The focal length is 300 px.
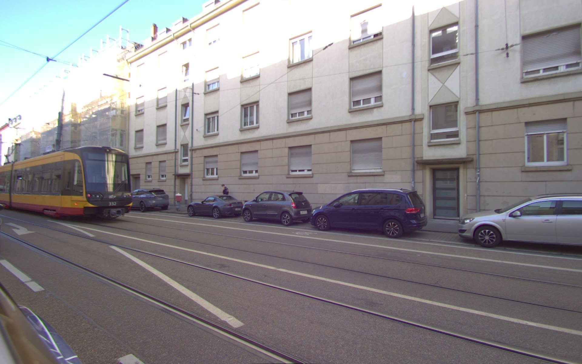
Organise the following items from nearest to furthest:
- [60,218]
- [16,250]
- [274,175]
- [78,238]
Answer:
1. [16,250]
2. [78,238]
3. [60,218]
4. [274,175]

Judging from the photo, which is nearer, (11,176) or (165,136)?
(11,176)

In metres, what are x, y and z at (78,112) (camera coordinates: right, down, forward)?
(-25.77, -8.30, 37.47)

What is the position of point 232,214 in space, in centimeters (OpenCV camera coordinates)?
(-292, 175, 1646)

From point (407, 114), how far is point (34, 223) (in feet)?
57.8

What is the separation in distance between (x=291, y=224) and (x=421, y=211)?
5392 mm

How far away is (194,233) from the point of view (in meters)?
10.4

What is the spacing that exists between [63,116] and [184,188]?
25.2 m

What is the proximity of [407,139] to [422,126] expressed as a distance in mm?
816

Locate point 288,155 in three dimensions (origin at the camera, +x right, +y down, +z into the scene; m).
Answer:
(0.11, -1.50, 18.26)

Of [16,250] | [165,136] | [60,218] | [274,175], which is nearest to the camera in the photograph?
[16,250]

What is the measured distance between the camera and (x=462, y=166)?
41.1 ft

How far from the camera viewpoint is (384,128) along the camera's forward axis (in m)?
14.6

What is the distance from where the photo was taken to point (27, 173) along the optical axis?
17893 mm

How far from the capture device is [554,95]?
10.7 m

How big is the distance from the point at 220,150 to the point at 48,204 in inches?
413

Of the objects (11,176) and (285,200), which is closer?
(285,200)

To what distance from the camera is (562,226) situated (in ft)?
25.2

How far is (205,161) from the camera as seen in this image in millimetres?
23448

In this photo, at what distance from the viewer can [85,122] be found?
3372cm

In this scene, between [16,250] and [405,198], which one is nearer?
[16,250]

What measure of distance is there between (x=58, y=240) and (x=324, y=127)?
41.3 ft

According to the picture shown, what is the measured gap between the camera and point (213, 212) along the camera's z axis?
16554 millimetres
